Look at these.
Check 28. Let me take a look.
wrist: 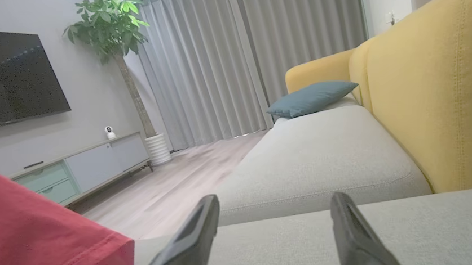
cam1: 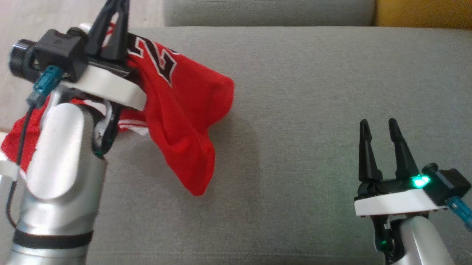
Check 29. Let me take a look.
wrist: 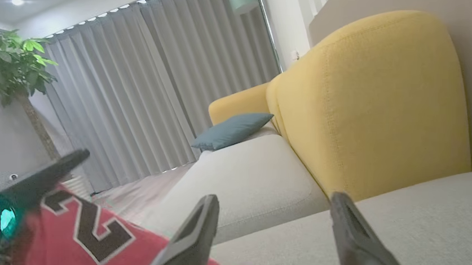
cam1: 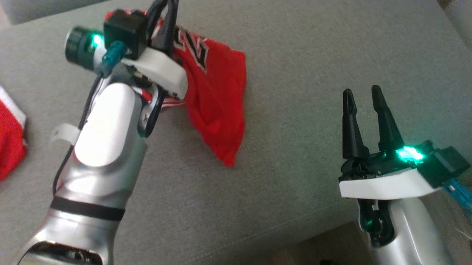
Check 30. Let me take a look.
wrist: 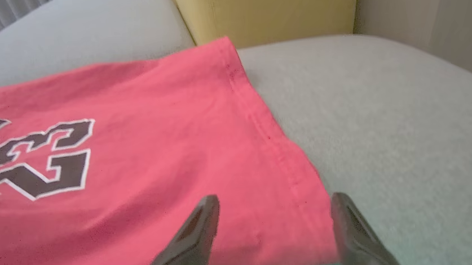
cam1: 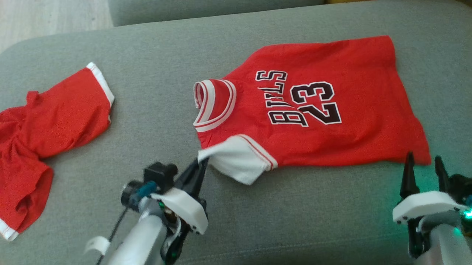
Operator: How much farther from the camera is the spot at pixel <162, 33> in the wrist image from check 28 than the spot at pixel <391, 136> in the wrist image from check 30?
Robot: 395 cm
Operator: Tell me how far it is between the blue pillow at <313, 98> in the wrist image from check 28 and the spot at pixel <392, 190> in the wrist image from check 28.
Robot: 120 cm
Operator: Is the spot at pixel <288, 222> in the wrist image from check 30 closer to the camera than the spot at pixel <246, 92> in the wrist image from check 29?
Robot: yes
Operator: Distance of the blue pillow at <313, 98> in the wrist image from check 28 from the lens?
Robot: 168 cm
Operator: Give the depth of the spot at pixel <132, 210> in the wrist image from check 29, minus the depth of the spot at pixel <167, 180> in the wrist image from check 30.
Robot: 229 cm
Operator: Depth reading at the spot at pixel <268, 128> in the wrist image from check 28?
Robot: 391 cm
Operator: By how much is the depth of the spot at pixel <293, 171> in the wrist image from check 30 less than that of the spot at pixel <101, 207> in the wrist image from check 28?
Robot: 226 cm
